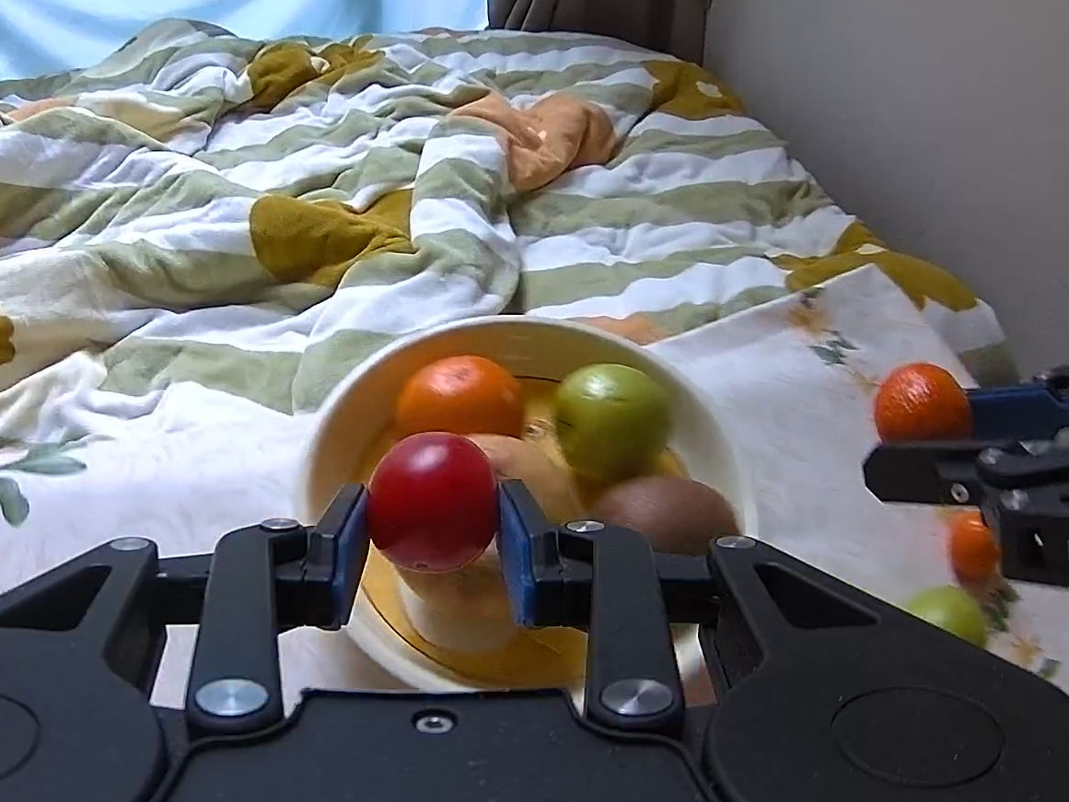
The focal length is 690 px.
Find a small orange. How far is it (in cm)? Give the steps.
Location: (467, 392)
Edges: (399, 394), (521, 396)
Size in pixels = sqrt((521 - 399)^2 + (396 - 394)^2) = 122 px
Actual size: about 5.2 cm
Depth = focal length * actual size / size in pixels = 690 * 5.2 / 122 = 29.4 cm
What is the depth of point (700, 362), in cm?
37.8
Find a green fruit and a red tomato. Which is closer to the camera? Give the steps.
Green fruit: pixel (610, 413), depth: about 27.4 cm
Red tomato: pixel (431, 492), depth: about 13.8 cm
Compare the depths: 13.8 < 27.4
Answer: red tomato
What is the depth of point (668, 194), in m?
0.801
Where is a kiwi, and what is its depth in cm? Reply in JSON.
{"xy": [681, 513], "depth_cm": 24.7}
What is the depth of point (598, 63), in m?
1.048
